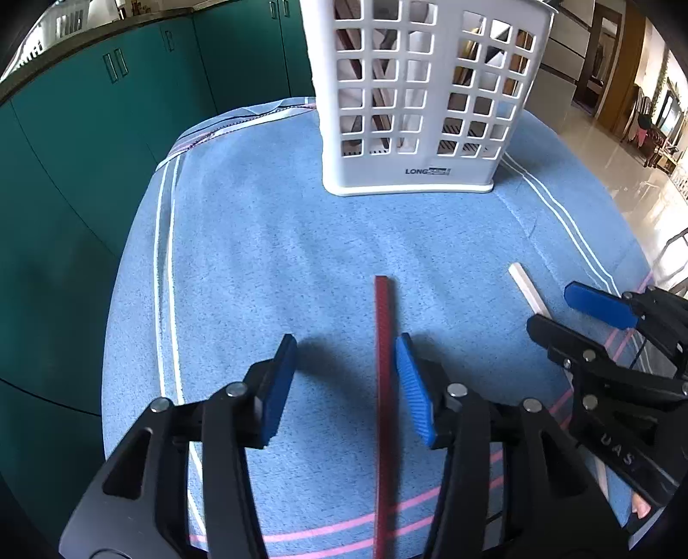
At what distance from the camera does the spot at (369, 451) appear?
10.1cm
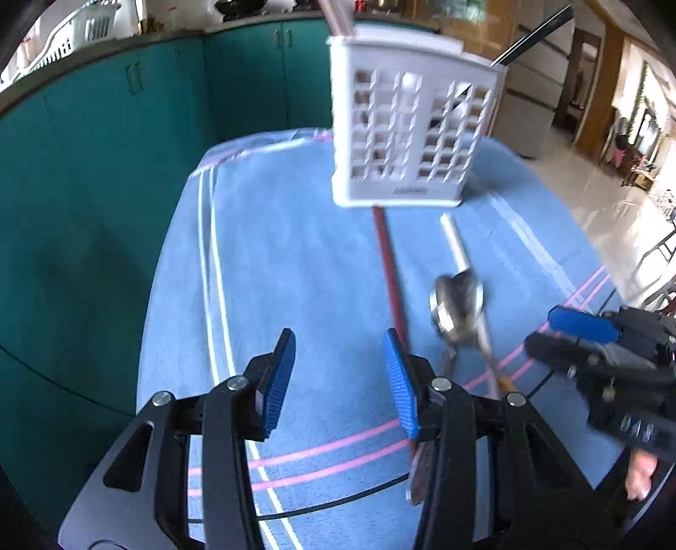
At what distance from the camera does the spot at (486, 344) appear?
16.2cm
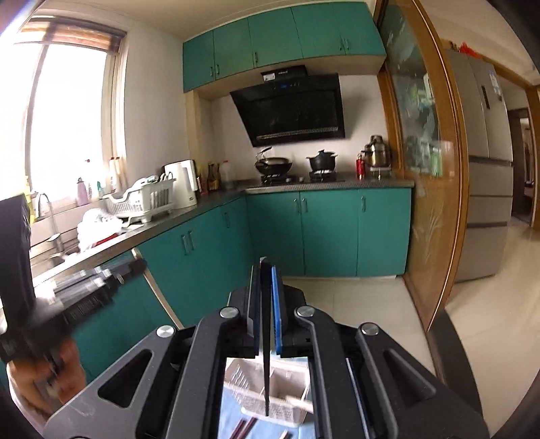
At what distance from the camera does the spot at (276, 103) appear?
156.3cm
